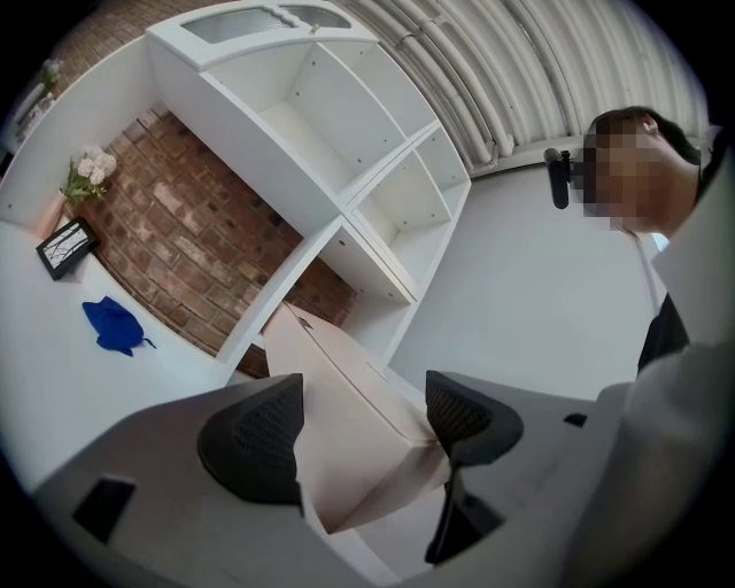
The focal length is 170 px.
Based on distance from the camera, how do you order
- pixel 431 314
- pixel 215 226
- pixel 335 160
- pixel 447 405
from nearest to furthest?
pixel 447 405 < pixel 215 226 < pixel 335 160 < pixel 431 314

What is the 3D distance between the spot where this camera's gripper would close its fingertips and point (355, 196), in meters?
0.298

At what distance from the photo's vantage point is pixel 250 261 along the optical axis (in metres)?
0.451

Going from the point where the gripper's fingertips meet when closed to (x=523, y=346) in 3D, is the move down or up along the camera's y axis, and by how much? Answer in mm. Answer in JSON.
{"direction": "down", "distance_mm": 121}

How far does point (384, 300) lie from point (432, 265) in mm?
165

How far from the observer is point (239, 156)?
10.69 inches

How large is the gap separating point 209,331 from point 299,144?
62.0 cm

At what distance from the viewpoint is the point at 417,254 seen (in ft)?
1.703

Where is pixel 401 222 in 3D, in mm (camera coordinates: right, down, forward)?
(132, -274, 642)

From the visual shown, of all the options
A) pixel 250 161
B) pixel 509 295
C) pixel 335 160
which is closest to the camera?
pixel 250 161

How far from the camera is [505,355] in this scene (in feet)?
1.510

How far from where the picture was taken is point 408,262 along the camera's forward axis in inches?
20.56

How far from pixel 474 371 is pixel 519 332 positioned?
20.3cm

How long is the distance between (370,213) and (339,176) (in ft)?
0.551

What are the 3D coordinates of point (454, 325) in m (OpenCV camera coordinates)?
(0.350, 0.134, 0.653)

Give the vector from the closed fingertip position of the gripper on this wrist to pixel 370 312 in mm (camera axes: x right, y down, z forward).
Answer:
(0, 6, 387)

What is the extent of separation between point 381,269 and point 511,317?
0.529 meters

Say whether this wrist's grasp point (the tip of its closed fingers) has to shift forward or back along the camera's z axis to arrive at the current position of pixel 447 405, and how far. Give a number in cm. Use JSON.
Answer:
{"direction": "back", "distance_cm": 4.2}

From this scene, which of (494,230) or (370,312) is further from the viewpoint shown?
(494,230)

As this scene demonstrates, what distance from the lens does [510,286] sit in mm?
574

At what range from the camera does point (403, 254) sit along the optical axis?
1.857 feet

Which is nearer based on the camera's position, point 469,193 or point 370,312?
point 370,312

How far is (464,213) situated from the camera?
1.029 m

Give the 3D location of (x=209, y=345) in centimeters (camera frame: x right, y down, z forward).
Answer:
(-45.5, 15.2, 38.7)

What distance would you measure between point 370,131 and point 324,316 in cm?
60.6

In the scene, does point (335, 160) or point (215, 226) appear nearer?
point (215, 226)

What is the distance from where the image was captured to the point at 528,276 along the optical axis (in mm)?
538
